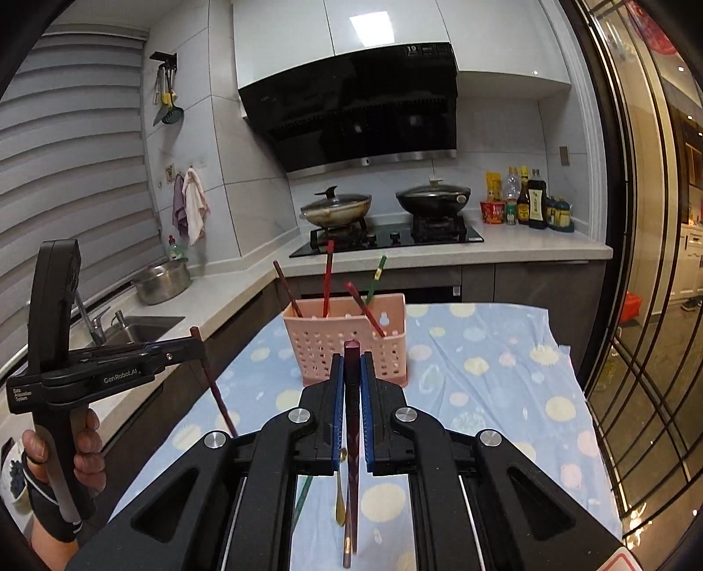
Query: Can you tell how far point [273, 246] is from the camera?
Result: Somewhere near 1237 mm.
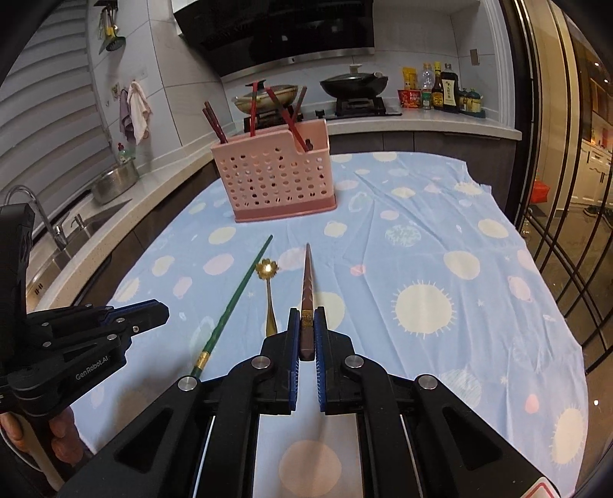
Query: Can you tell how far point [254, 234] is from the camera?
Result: Somewhere near 372 mm.
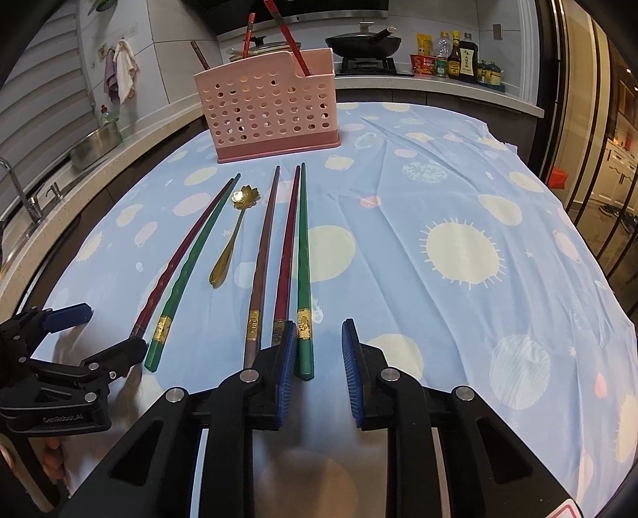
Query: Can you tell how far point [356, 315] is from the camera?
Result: Somewhere near 137 mm.
